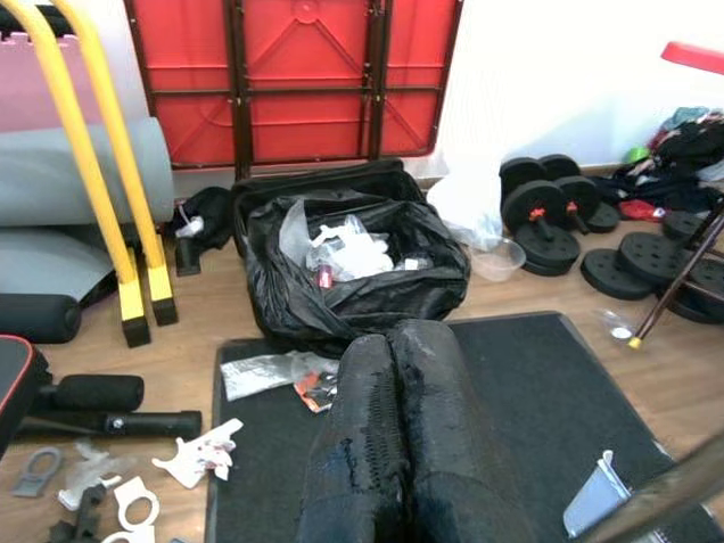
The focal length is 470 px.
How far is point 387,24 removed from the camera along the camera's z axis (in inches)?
44.22

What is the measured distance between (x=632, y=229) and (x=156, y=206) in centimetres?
144.3

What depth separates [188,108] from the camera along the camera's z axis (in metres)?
1.150

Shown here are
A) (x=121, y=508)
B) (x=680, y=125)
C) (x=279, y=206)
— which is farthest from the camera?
(x=680, y=125)

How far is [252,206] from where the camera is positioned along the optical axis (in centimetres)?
103.7

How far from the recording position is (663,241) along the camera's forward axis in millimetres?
1355

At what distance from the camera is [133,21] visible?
3.266 ft

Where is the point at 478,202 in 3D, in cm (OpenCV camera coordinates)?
(33.8, -20.3, 134.2)

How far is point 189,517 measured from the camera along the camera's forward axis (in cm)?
76.3

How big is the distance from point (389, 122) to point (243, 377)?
0.811 meters

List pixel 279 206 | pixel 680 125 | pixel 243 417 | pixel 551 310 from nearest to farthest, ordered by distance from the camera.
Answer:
1. pixel 243 417
2. pixel 279 206
3. pixel 551 310
4. pixel 680 125

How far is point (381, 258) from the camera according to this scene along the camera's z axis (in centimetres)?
103.2

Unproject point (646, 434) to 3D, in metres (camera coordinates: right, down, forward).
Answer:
(0.578, 0.332, 0.935)

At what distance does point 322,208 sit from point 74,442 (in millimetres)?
670

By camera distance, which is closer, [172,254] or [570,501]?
[570,501]

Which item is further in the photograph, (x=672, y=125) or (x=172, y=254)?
(x=672, y=125)

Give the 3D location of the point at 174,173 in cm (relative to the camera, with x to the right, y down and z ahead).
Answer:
(-51.2, -26.8, 125.9)

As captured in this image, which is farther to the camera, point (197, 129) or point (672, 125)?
point (672, 125)

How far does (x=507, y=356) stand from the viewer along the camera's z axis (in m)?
1.063

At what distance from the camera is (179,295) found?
1.154m

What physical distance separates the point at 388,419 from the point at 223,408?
0.923 metres

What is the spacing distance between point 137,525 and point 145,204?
653 mm

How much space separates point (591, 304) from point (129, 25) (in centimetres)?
130.0
